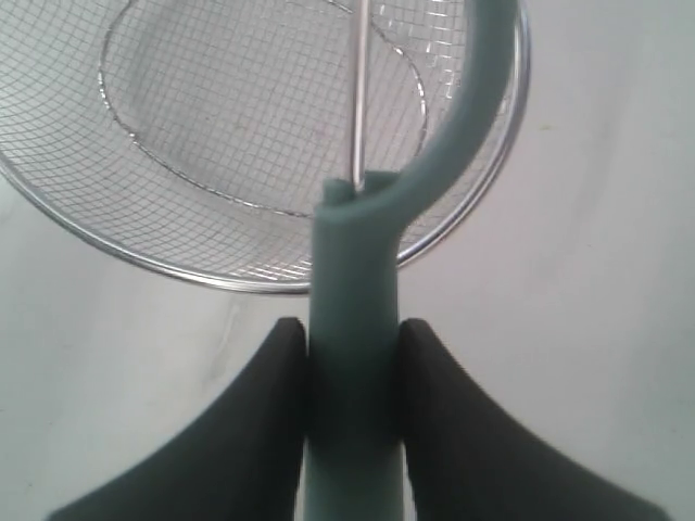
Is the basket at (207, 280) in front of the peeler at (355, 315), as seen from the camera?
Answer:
No.
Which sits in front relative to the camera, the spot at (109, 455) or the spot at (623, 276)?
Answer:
The spot at (623, 276).
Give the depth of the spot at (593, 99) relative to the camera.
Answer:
25.8 cm.
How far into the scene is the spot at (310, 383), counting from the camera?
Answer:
11.3 cm.
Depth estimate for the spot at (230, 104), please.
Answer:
31.0 cm.
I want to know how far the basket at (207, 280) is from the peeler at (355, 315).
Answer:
14.2 cm.
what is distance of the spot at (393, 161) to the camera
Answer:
27.9 cm.
